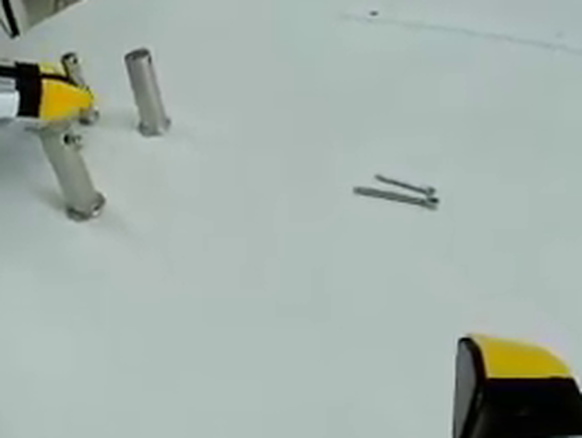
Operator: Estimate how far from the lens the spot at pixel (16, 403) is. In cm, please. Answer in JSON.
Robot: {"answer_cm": 18.7}
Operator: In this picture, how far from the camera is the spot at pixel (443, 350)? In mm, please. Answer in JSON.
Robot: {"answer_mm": 209}
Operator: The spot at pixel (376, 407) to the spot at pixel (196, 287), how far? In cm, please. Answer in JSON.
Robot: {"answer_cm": 11.2}
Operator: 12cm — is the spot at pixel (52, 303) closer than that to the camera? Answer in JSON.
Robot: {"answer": false}
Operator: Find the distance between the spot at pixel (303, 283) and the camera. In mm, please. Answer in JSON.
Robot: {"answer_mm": 243}
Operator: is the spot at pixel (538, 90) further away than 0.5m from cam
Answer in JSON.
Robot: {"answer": false}
